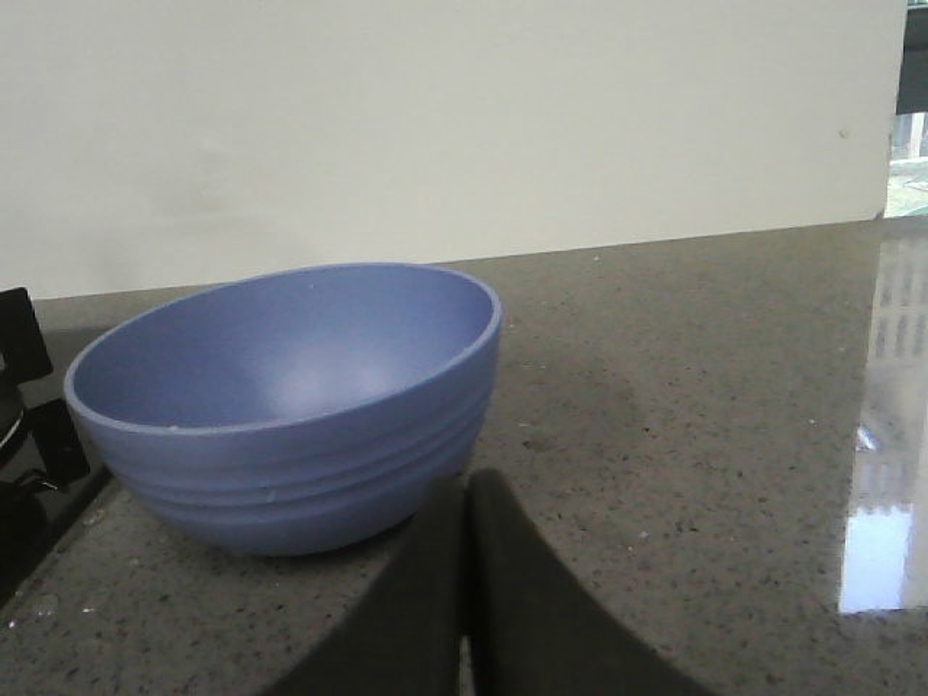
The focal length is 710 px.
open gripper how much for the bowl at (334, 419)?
12.0 cm
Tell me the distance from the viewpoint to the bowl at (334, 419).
19.4 cm
